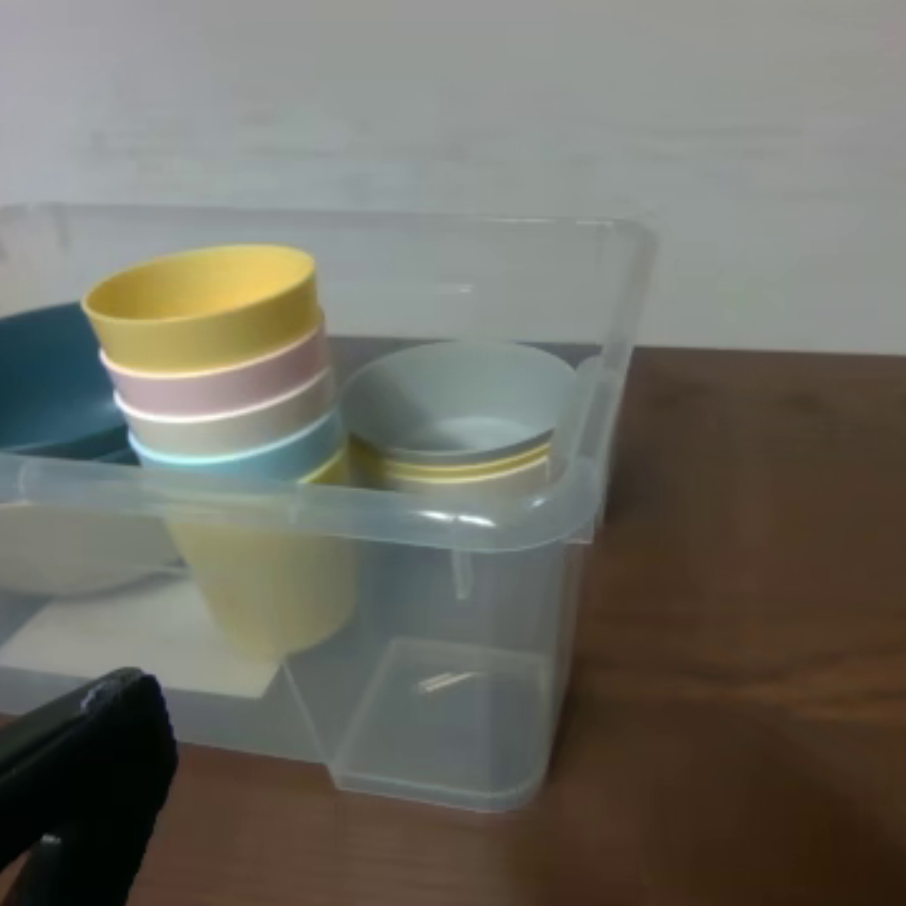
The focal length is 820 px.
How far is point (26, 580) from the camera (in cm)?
26.5
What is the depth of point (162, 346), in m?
0.243
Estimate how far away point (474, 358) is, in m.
0.445
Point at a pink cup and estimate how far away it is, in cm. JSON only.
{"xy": [240, 386], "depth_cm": 25.6}
